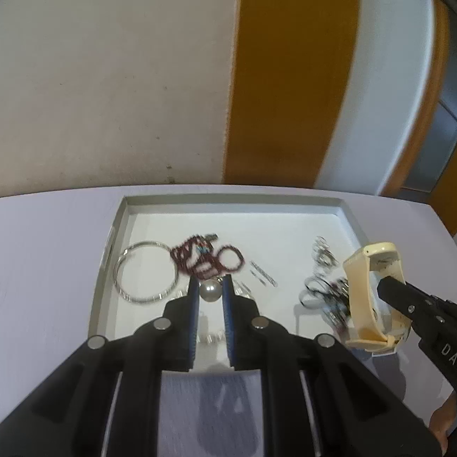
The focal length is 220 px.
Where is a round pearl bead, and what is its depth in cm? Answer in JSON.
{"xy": [209, 290], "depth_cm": 12.3}
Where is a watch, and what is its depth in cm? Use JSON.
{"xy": [362, 281], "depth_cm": 11.0}
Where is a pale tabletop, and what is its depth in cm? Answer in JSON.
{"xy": [29, 266], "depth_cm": 19.8}
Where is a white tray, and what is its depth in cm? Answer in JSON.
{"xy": [113, 239], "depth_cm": 21.2}
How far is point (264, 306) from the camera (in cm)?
19.3
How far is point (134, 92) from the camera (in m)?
0.231
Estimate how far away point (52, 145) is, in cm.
26.3
